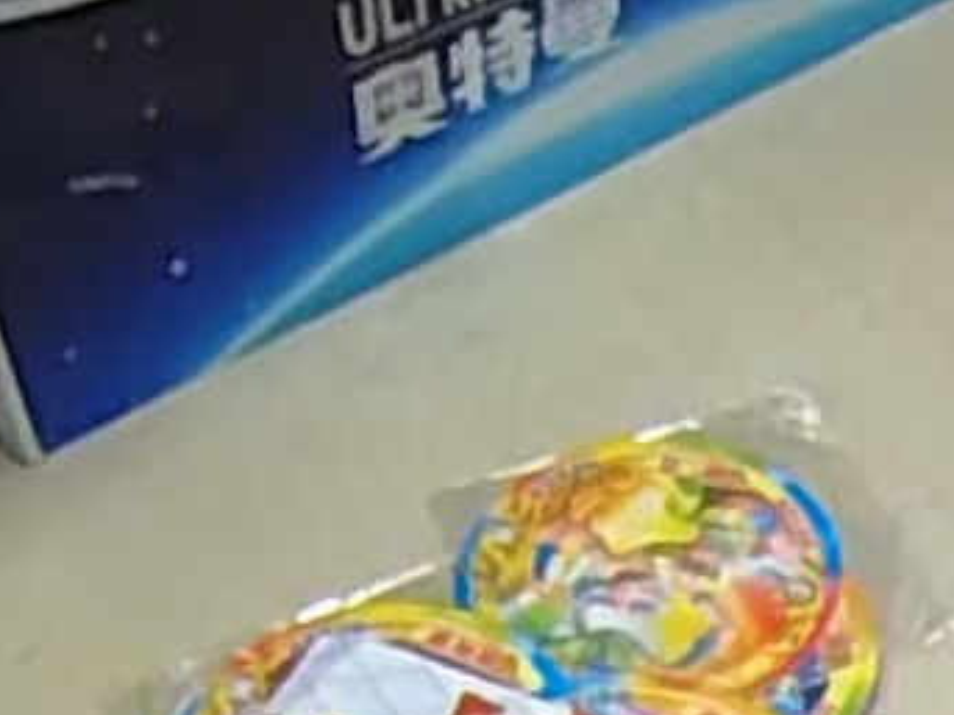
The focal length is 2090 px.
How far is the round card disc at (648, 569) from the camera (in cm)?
53.9
